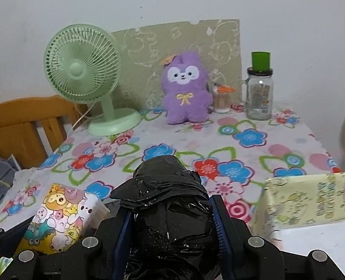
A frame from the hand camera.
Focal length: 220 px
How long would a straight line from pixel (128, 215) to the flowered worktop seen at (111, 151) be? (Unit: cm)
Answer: Measured in 3D, the distance from pixel (128, 215) to the flowered worktop seen at (111, 151) is 45.2 cm.
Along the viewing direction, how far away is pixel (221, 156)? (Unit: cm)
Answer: Pixel (221, 156) is at a depth of 44.9 cm.
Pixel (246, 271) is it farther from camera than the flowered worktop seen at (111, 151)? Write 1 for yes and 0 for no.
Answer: 0
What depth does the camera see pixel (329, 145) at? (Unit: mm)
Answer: From where the picture was taken, pixel (329, 145) is about 727 mm away.
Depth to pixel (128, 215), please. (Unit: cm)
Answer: The range from the camera to pixel (128, 215) is 9.8 cm.
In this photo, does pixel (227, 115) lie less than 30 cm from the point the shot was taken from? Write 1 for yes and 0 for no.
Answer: 0
